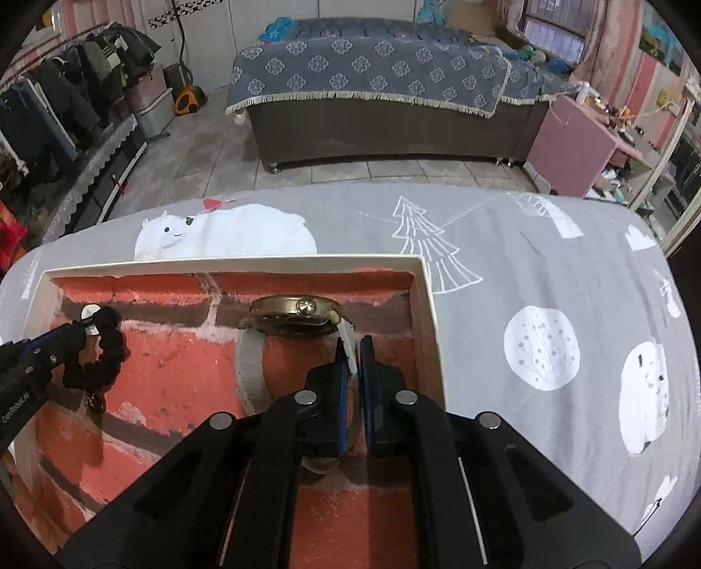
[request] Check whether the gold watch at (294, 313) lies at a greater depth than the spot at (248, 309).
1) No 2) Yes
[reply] 1
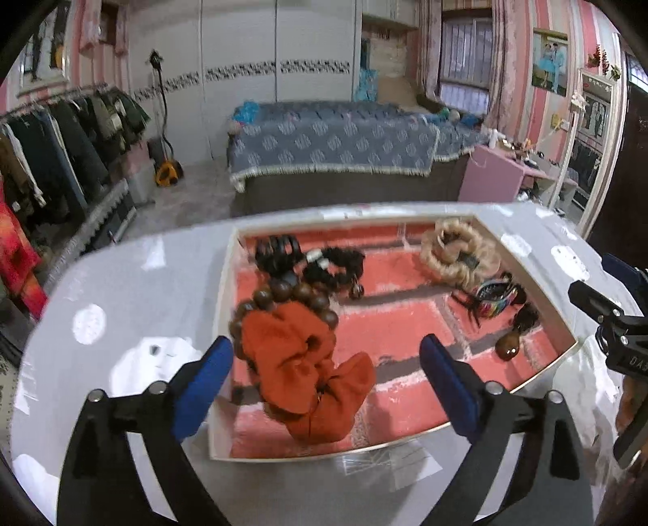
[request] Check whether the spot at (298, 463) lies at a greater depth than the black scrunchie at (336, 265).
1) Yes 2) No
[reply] 2
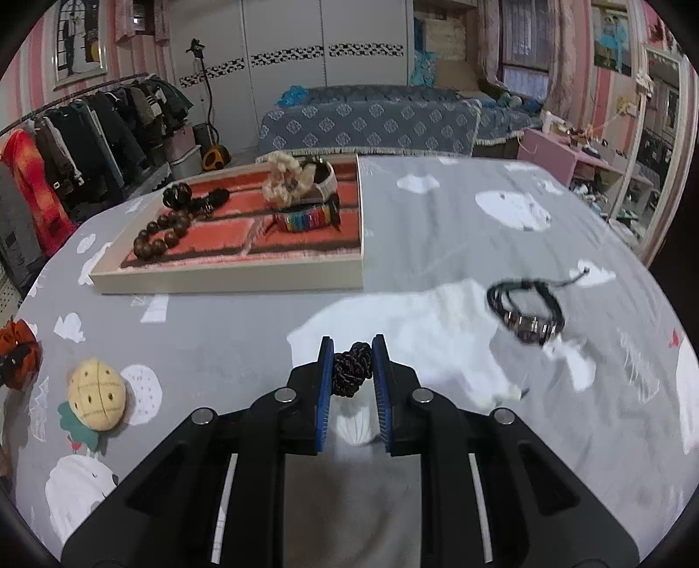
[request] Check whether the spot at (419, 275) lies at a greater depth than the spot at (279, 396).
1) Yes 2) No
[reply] 1
